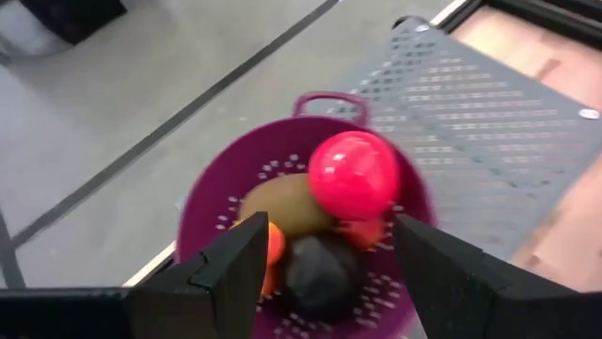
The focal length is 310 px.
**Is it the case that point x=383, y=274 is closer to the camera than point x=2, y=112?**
yes

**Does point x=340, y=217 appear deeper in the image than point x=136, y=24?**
no

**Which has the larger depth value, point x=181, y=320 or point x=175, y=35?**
Point x=175, y=35 is further.

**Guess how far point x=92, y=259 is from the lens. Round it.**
Looks like 1.4 meters.

